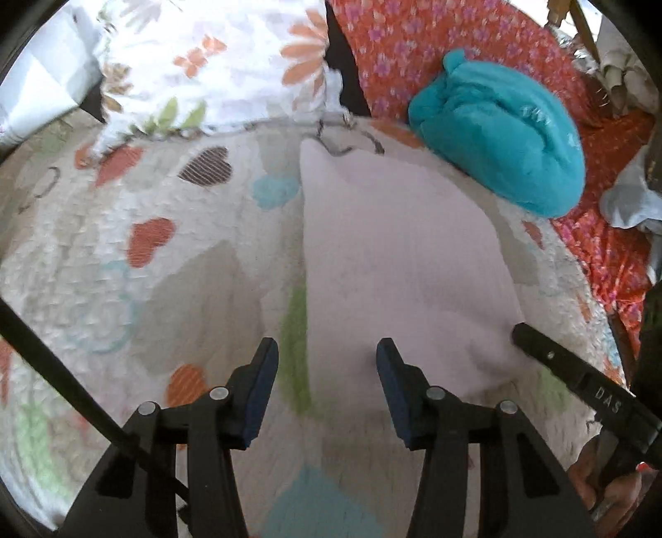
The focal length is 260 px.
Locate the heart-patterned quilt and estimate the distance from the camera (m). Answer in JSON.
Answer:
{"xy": [174, 265], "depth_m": 0.197}

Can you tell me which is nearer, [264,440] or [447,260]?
[264,440]

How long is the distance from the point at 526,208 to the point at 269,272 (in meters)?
0.447

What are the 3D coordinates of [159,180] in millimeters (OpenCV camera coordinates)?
(-206, -119, 246)

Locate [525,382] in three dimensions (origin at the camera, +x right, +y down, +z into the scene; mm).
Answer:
(202, 108, 184)

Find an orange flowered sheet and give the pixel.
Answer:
(414,46)

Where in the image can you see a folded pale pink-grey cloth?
(393, 265)

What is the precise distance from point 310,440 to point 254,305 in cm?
10.7

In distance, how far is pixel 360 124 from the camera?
36.6cm

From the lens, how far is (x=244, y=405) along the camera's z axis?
2.61 inches

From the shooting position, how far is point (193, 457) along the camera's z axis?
4.2cm

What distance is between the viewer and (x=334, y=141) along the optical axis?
1.054 feet

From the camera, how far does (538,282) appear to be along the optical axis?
0.268 m

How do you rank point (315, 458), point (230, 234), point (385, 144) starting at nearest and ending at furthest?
point (315, 458) → point (230, 234) → point (385, 144)

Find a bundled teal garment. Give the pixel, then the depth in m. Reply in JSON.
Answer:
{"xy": [505, 145], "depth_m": 0.269}

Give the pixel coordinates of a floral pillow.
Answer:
(215, 62)

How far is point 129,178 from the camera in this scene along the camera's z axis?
9.38 inches

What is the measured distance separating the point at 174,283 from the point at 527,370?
35.2cm

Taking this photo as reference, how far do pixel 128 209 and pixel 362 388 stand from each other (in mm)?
300

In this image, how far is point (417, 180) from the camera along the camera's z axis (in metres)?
0.247

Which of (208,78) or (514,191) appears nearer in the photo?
(208,78)

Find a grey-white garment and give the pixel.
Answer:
[633, 195]

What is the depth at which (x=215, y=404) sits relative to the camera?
0.208ft
